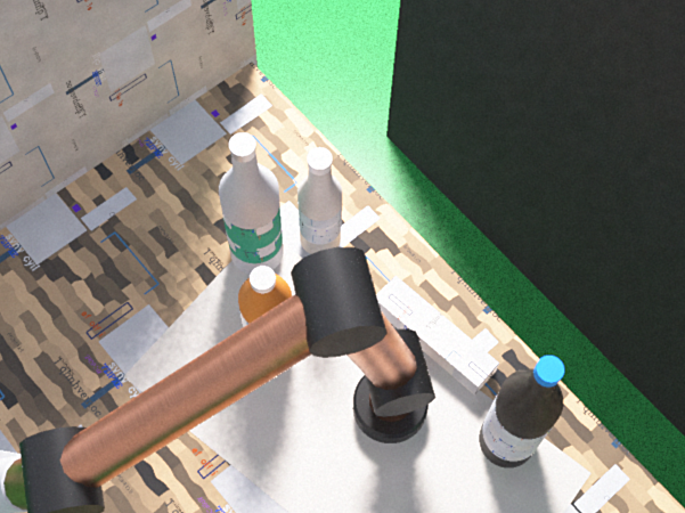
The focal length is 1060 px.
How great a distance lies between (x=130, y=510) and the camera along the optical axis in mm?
1369

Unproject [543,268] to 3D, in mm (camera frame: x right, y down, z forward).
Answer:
(398, 24, 2095)

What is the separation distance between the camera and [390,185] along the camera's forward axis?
2.269 metres

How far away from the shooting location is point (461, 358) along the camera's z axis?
1416 millimetres

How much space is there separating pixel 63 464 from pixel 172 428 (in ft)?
0.411

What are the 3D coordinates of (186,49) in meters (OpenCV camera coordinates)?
(-0.221, -0.293, 1.504)

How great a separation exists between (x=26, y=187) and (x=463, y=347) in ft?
2.107

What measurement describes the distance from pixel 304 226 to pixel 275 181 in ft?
0.391

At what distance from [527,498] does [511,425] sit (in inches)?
7.45

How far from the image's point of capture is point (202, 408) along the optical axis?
105.2 cm

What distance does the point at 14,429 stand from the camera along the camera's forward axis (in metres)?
1.410

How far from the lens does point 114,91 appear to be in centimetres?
146.2

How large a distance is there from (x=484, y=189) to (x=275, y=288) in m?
0.885

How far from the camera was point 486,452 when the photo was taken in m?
1.386

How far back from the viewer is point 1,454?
48.23 inches

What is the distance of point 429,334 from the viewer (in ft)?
4.690

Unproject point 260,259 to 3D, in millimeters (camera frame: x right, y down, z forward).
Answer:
(-112, 4, 1455)
